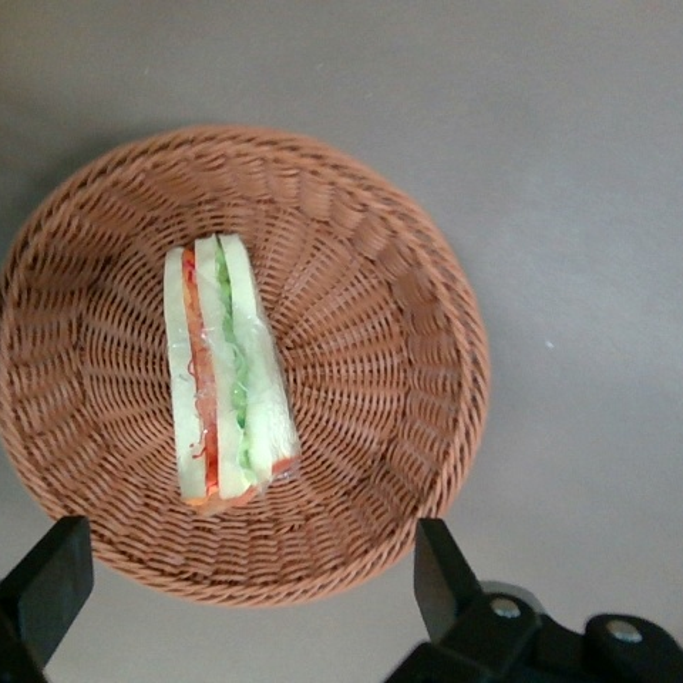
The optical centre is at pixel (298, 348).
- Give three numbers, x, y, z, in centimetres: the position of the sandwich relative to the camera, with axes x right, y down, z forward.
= (-2.9, 4.0, 25.1)
